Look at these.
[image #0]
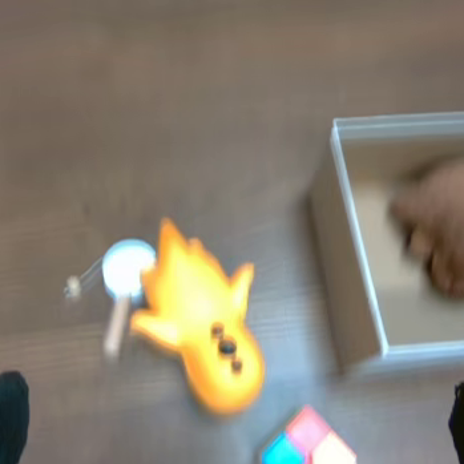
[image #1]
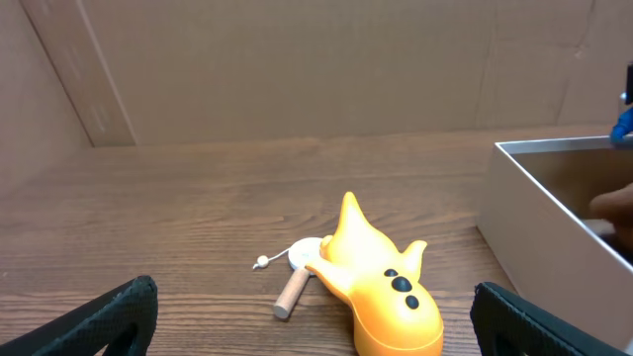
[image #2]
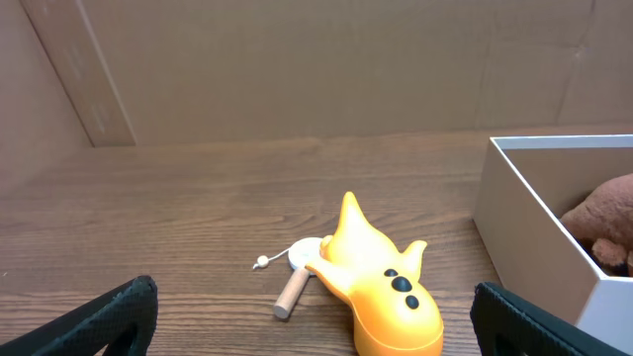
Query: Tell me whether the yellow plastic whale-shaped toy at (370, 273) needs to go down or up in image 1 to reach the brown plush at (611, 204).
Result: Up
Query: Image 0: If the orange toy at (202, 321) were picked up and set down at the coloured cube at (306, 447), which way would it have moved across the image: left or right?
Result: Right
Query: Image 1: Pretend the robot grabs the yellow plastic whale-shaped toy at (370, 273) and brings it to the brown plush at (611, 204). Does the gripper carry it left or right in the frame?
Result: Right
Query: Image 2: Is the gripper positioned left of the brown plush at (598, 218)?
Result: Yes
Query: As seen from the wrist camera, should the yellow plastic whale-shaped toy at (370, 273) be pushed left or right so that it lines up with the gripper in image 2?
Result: Left
